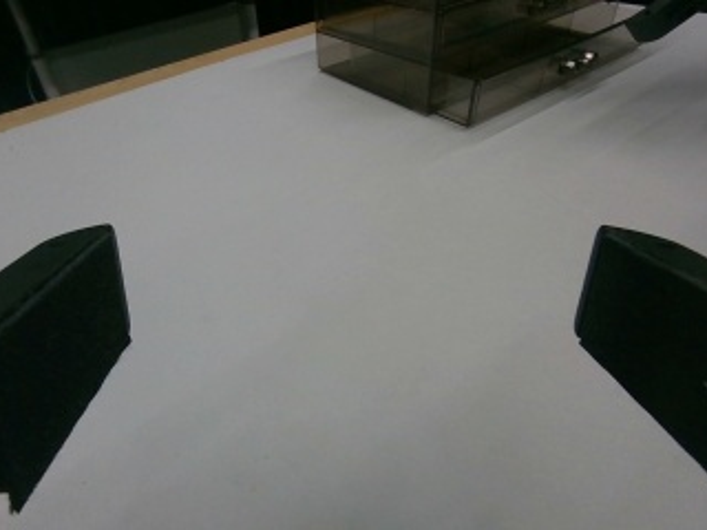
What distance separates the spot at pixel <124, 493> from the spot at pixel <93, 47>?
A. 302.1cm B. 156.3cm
B
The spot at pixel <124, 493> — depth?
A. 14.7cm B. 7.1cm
A
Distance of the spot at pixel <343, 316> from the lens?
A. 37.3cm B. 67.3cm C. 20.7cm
C
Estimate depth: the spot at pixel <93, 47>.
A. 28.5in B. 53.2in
B
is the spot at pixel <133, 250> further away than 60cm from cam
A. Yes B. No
B
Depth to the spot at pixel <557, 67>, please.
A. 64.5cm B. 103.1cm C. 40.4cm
C
